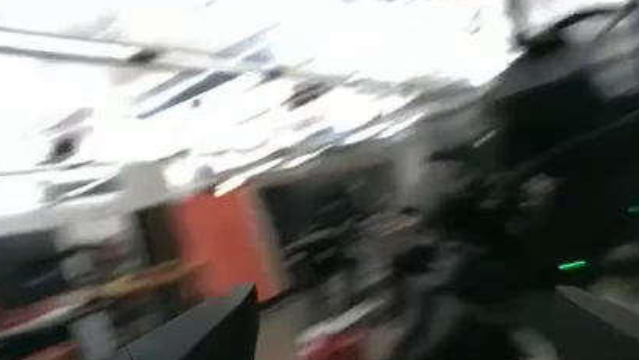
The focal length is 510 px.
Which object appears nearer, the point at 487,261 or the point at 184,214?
the point at 487,261

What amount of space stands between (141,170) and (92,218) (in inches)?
22.64

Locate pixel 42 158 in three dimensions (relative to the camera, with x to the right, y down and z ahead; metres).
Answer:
(-2.290, -0.171, 4.396)

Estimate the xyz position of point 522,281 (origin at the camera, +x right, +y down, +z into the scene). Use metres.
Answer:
(0.111, 0.055, 0.264)

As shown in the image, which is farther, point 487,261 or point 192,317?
point 487,261

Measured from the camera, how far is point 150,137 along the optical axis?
462.3cm

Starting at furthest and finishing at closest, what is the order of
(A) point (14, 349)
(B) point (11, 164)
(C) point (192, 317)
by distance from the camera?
1. (B) point (11, 164)
2. (A) point (14, 349)
3. (C) point (192, 317)

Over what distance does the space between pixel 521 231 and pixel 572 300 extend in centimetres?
18.0

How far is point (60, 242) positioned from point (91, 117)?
1.641 metres

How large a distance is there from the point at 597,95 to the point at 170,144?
4647 mm

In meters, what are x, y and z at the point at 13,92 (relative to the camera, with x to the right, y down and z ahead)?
(-2.453, -0.691, 4.305)

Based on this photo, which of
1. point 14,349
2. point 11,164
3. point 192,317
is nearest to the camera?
point 192,317

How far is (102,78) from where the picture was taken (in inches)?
177.73

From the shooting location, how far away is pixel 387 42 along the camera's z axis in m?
4.198

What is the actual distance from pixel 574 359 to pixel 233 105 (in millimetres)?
4838

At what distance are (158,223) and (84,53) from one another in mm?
1968

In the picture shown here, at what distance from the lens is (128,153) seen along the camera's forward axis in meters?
4.571

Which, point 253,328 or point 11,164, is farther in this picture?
point 11,164

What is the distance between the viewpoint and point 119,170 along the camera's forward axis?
4.556 metres

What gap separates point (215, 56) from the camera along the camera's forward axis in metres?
3.729

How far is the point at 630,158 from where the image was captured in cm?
26.5

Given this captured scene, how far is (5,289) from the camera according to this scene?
109.85 inches

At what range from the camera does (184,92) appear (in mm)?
4698
